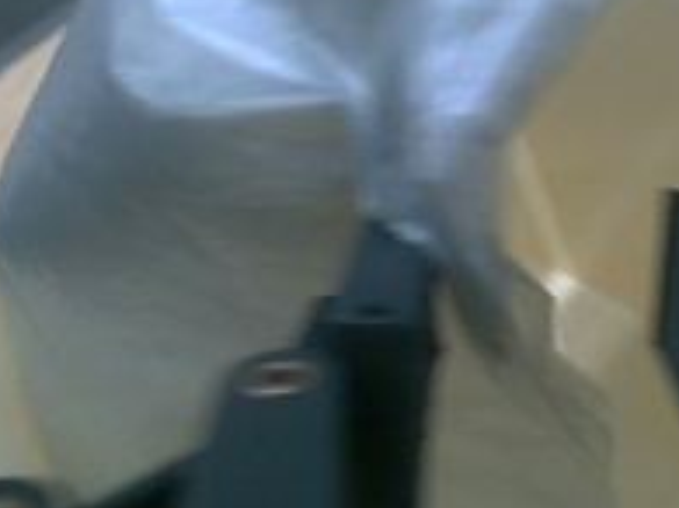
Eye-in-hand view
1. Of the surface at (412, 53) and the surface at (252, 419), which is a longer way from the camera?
the surface at (412, 53)
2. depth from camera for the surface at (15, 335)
I'd say 6.2 inches.
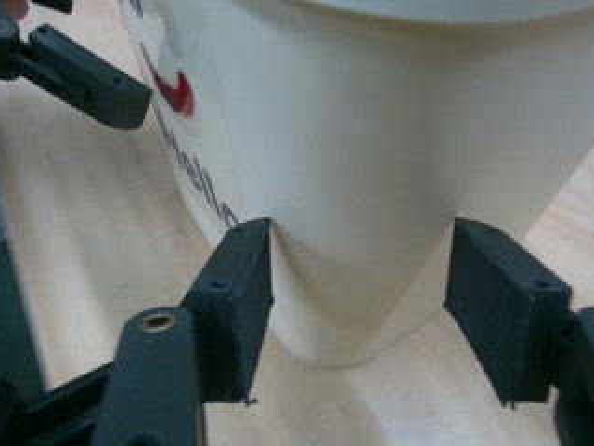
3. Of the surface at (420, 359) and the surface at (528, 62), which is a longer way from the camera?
the surface at (420, 359)
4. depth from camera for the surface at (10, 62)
I'd say 5.7 inches.
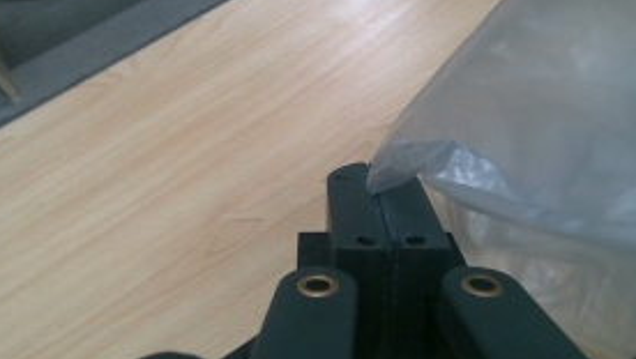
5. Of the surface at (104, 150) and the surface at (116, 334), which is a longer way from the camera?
the surface at (104, 150)
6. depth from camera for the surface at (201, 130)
I'd say 12.1 inches.
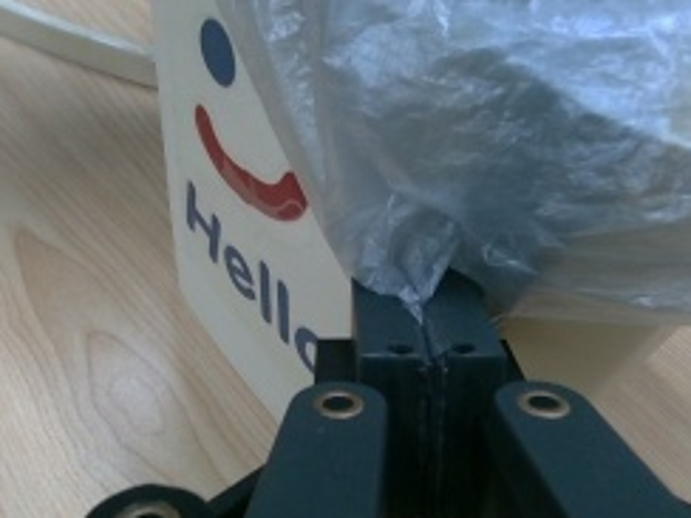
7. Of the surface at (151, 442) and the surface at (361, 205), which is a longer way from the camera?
the surface at (151, 442)
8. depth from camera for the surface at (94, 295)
I'd say 8.5 inches.
